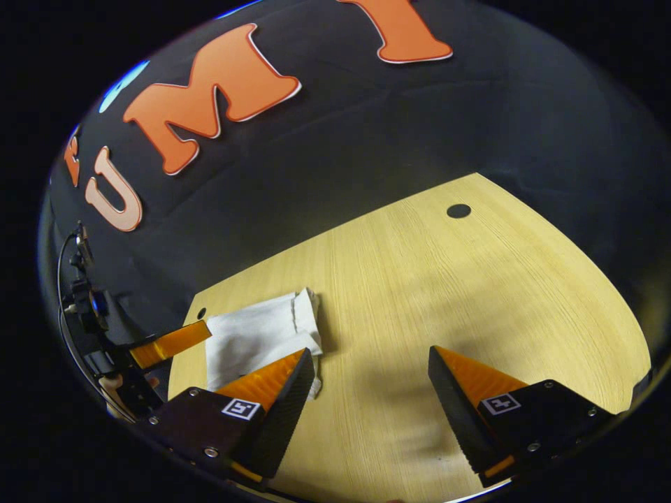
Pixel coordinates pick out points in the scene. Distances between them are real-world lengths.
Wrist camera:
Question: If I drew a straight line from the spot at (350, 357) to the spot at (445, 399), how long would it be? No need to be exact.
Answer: 10 inches

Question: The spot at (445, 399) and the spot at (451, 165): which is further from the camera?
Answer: the spot at (451, 165)

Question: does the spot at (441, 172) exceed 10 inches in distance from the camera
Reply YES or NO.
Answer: YES

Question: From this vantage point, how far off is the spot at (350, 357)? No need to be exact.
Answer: 12 inches

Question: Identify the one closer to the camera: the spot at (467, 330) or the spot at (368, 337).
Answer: the spot at (467, 330)

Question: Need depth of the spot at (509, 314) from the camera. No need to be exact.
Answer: 9 inches

